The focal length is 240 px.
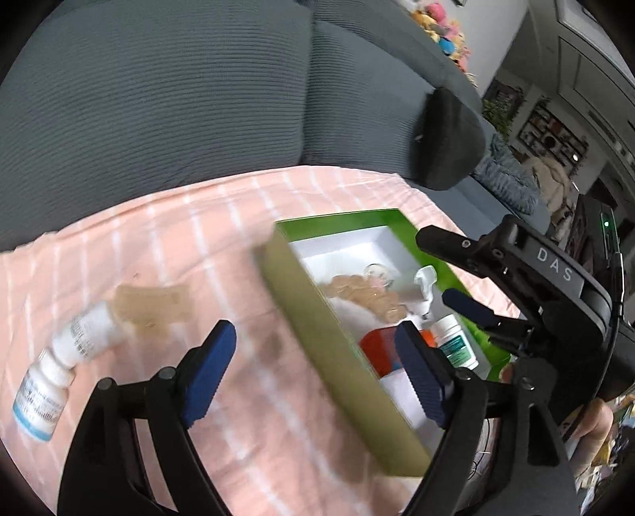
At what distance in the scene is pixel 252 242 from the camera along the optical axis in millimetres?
266

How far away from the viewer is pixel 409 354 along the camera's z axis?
9.2 cm

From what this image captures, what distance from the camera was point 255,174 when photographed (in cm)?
32.6

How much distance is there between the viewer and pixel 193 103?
0.204 meters

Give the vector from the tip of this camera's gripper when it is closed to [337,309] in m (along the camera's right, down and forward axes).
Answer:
(0.021, 0.016, 0.121)

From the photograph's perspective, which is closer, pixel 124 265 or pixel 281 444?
pixel 281 444

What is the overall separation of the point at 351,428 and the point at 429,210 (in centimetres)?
42.4

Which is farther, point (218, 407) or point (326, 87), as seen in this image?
point (326, 87)

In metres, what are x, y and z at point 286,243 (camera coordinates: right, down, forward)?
(-0.025, -0.014, 0.191)

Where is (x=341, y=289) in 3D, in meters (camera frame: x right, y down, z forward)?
(0.023, 0.029, 0.242)

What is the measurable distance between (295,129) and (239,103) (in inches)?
4.71

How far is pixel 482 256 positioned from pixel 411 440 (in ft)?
0.413

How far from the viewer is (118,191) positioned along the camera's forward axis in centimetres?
20.3

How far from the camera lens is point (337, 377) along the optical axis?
0.574 ft

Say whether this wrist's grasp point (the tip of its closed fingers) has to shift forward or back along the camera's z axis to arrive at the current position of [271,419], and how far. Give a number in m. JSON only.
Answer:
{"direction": "forward", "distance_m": 0.030}

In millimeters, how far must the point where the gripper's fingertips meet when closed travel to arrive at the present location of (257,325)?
100

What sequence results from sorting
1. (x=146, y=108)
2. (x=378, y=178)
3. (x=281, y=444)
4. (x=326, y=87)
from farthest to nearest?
1. (x=378, y=178)
2. (x=326, y=87)
3. (x=146, y=108)
4. (x=281, y=444)

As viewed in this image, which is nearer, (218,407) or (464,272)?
(218,407)

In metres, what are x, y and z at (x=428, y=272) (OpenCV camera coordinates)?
(0.134, 0.014, 0.276)

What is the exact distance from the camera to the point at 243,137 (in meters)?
0.278

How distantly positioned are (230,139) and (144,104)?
124 millimetres

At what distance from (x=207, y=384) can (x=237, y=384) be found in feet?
0.364

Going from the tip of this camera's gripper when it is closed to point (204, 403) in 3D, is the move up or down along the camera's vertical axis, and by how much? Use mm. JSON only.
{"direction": "down", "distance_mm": 18}

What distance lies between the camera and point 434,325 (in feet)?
0.847

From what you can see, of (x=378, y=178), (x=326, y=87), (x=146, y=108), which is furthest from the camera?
(x=378, y=178)

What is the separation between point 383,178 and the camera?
47.0cm

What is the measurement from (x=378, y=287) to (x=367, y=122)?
0.348m
